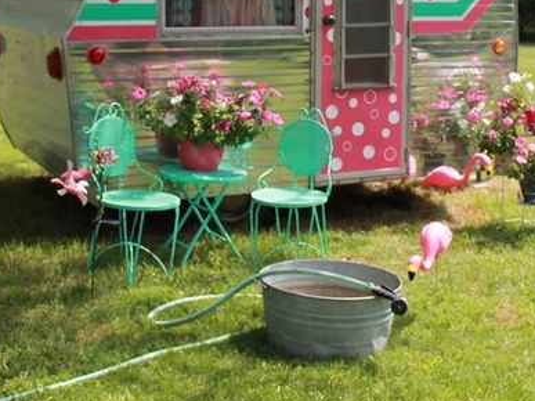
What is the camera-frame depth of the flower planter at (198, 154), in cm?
628.1
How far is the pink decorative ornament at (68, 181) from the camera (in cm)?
532.8
